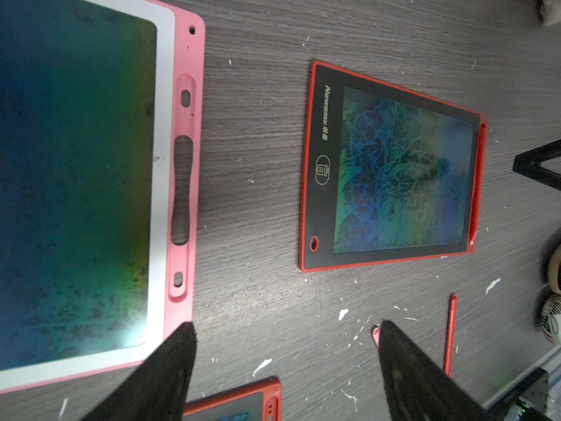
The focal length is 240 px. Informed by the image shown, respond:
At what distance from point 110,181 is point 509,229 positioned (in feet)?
1.391

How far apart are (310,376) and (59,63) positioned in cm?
24.4

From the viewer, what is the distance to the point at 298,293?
0.589ft

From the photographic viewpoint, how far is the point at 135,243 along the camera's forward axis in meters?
0.129

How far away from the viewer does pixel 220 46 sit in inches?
5.49

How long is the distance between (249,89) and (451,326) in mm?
306

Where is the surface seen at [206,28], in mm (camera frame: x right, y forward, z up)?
(-43, 135, 100)

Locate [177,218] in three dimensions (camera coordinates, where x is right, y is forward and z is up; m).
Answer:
(-0.061, 0.139, -0.004)

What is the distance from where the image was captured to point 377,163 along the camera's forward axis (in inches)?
7.71

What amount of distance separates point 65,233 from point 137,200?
0.035 metres

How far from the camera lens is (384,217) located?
0.673 ft

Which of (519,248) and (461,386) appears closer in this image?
(461,386)

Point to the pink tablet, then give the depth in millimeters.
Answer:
(162, 182), 131 millimeters

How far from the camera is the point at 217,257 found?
151 mm

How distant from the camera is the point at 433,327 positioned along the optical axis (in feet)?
0.835

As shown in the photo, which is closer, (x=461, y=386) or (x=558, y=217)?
(x=461, y=386)

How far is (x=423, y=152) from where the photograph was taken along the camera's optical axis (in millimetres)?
219

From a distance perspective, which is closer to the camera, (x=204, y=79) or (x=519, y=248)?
(x=204, y=79)
